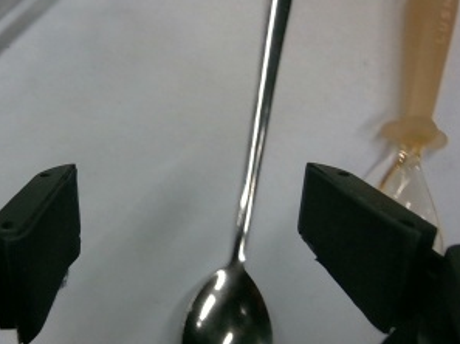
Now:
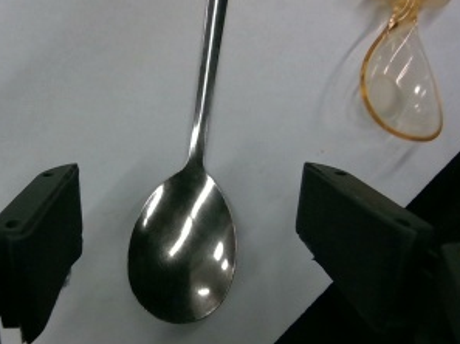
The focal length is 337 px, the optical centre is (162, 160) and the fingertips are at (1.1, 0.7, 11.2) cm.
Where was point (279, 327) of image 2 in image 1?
out of view
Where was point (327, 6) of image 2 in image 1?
[347, 137]
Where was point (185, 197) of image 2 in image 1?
[231, 305]
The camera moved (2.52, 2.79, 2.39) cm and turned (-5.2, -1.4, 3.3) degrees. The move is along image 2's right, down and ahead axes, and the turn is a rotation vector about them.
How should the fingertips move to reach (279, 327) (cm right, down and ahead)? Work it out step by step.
In image 1: out of view, so can't triangulate
Depth by eye ~ 11.9 cm
Right of the camera = (x - centre x) * depth / focal length = (279 - 162) * 11.9 / 337 = 4.1 cm
Down from the camera = (y - centre y) * depth / focal length = (327 - 160) * 11.9 / 337 = 5.9 cm
From the fingertips = (right, down, depth) - fingertips = (4.1, 5.9, 11.9) - (1.1, 0.7, 11.2) = (3.0, 5.2, 0.7) cm
If I closed now, would that point be between the fingertips? no
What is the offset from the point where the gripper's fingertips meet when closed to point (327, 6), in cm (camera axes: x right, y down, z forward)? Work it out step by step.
In image 1: (347, 137)
Lens distortion: small
Without the rotation = (347, 137) rotated by (5.2, 1.4, -3.3) degrees = (358, 94)
Parallax in y = 94 - 6 = 88 px
Pixels from centre = 94 - 160 = -66 px
Depth = (focal length * move down - pixels from centre * move ahead) / parallax = (337 * 2.79 - (-66) * 2.39) / 88 = (940.23 - (-157.74)) / 88 = 1097.97 / 88 = 12.5 cm
Right of the camera = (x - centre x) * depth / focal length = (327 - 162) * 12.5 / 337 = 6.1 cm
Down from the camera = (y - centre y) * depth / focal length = (6 - 160) * 12.5 / 337 = -5.7 cm
From the fingertips = (right, down, depth) - fingertips = (6.1, -5.7, 12.5) - (1.1, 0.7, 11.2) = (5.0, -6.4, 1.3) cm
If I closed now, would that point be between the fingertips? no
